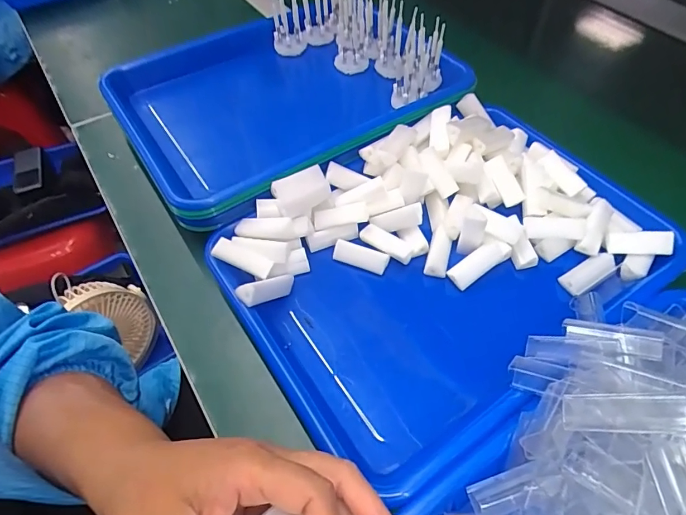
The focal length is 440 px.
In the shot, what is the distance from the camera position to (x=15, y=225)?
816mm

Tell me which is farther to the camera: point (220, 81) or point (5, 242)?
point (5, 242)

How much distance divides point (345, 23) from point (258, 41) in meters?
0.104

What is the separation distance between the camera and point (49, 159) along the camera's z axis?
0.905 meters

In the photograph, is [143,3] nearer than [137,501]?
No

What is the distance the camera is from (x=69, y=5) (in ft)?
2.325

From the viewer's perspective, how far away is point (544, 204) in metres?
0.373

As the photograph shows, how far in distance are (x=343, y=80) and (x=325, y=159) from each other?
0.170 m

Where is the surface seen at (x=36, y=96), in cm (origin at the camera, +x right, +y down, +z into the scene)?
(-72.3, -38.1, 106.9)

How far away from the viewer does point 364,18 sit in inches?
19.18

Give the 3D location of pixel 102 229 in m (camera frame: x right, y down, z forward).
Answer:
(-0.454, -0.053, 0.853)

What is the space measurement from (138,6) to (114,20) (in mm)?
53

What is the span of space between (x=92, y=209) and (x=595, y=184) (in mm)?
821

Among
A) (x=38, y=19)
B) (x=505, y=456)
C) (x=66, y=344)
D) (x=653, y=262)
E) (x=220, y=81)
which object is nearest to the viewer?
(x=505, y=456)

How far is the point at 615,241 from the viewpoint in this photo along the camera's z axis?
0.344 metres

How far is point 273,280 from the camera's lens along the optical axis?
339 mm

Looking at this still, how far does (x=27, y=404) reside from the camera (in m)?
0.279

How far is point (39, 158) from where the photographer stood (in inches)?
35.00

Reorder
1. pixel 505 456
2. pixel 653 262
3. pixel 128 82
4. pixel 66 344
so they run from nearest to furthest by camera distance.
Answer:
1. pixel 505 456
2. pixel 66 344
3. pixel 653 262
4. pixel 128 82

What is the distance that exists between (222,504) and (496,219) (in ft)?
0.926

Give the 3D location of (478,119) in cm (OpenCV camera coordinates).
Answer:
(12.7, -12.9, 40.3)

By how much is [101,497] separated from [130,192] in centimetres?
64.8

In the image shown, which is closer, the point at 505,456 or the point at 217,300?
the point at 505,456
